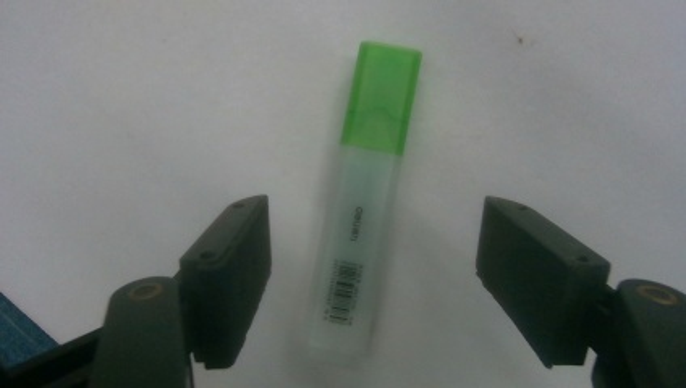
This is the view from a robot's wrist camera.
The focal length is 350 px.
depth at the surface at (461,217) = 15 cm
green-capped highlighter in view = yes
